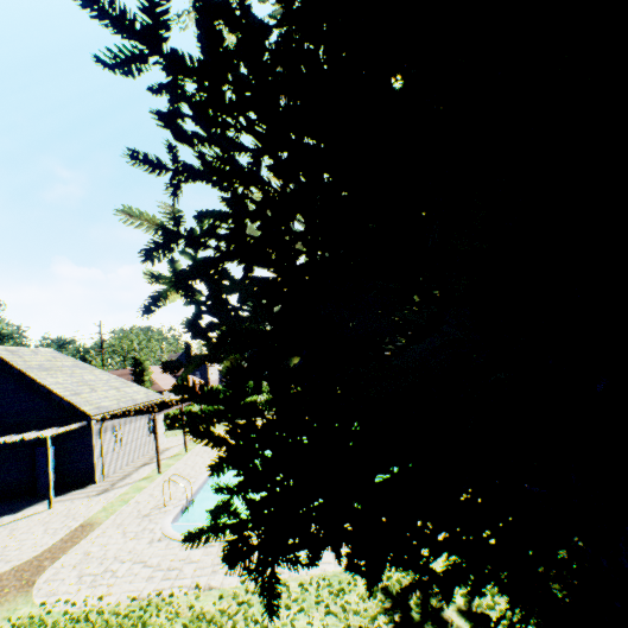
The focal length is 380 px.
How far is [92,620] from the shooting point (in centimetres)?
767

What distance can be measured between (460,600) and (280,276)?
6781 mm

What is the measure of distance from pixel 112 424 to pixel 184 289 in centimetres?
2066

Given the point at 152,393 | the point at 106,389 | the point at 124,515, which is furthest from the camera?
the point at 152,393

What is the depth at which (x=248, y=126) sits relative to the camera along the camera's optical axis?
3035 mm

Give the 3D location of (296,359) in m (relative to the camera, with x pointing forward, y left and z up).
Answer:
(7.24, 0.37, -0.85)

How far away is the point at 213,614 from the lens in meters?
7.36

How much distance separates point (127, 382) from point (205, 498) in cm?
1376

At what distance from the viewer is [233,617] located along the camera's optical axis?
7307 millimetres

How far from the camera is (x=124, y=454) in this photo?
22.3 m

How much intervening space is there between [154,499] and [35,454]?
9005 mm

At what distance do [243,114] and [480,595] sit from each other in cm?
516

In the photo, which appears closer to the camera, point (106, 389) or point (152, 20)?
point (152, 20)

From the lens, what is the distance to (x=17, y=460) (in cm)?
1904

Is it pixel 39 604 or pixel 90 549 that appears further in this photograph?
pixel 90 549

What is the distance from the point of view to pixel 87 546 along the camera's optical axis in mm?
11464

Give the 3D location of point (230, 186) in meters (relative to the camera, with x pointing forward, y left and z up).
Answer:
(2.94, 0.66, 1.00)

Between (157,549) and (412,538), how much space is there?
9456 mm

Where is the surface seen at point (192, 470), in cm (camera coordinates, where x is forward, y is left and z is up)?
(1911, 620, -791)

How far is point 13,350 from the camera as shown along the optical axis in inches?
817

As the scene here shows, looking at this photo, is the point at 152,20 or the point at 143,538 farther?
the point at 143,538

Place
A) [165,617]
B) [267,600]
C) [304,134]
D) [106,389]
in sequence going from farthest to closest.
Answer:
[106,389] → [165,617] → [304,134] → [267,600]

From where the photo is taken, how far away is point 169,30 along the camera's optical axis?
2.71 m
